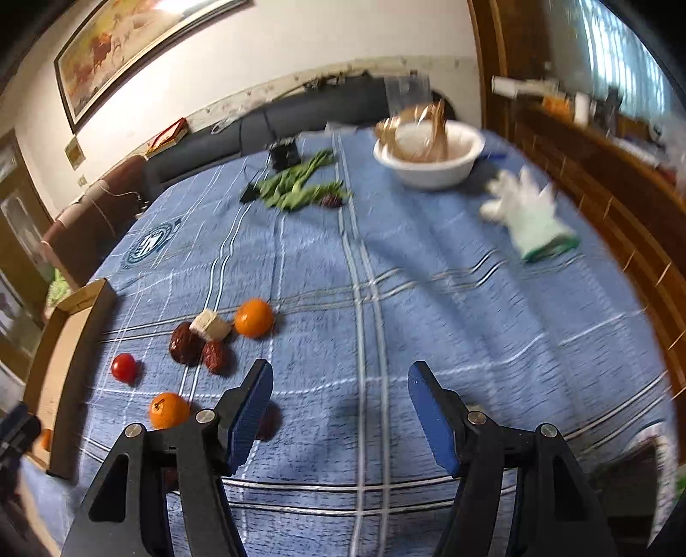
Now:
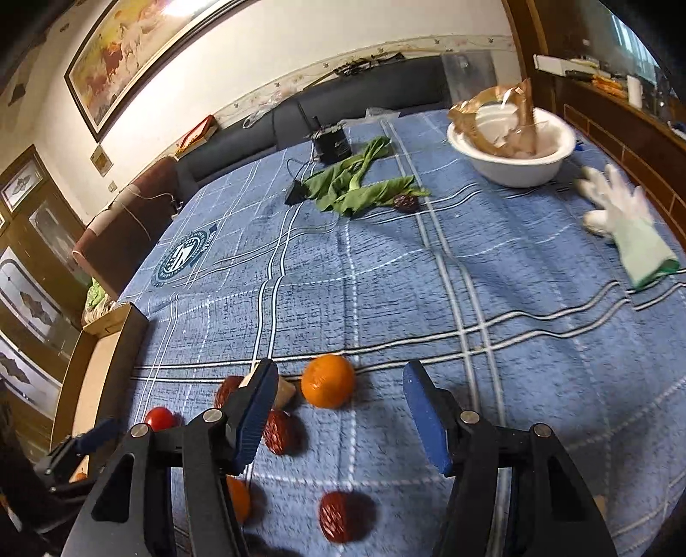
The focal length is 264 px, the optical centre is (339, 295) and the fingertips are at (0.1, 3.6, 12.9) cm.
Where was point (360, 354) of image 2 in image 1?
[280, 303]
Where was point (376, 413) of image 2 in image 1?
[287, 341]
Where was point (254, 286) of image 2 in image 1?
[208, 262]
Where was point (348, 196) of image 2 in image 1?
[289, 196]
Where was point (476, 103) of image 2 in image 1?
[397, 120]
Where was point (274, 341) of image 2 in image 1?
[219, 299]
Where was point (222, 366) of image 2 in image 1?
[178, 320]
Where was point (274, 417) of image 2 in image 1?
[212, 344]
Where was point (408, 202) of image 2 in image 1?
[333, 200]
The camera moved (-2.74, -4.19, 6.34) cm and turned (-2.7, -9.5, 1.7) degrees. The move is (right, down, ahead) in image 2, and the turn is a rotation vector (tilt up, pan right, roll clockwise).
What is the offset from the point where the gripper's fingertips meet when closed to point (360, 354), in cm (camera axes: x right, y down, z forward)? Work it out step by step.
Same point in image 1: (280, 303)
Lens distortion: small
Corrected for the turn = (280, 303) rotated by (2.7, 9.5, -1.7) degrees = (325, 292)
Disparity in y = 292 - 354 = -62 px
Pixels from centre = 292 - 295 = -3 px
Depth = (focal length * move down - pixels from centre * move ahead) / disparity = (264 * (-4.19) - (-3) * 6.34) / (-62) = (-1106.16 - (-19.02)) / (-62) = -1087.14 / (-62) = 17.5 cm
Right of the camera = (x - centre x) * depth / focal length = (360 - 339) * 17.5 / 264 = 1.4 cm
Down from the camera = (y - centre y) * depth / focal length = (354 - 295) * 17.5 / 264 = 3.9 cm
From the fingertips = (right, down, depth) - fingertips = (1.4, 3.9, 17.5) - (0.1, 3.6, 12.9) = (1.3, 0.3, 4.6) cm
Between the fingers? no
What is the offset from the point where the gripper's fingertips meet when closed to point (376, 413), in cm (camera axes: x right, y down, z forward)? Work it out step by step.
Same point in image 1: (287, 341)
Lens distortion: too large to triangulate
Estimated depth: about 14.3 cm
Right of the camera: about 2.2 cm
Down from the camera: about 6.9 cm
From the fingertips = (right, down, depth) - fingertips = (2.2, 6.9, 14.3) - (0.1, 3.6, 12.9) = (2.1, 3.3, 1.4) cm
Between the fingers? no
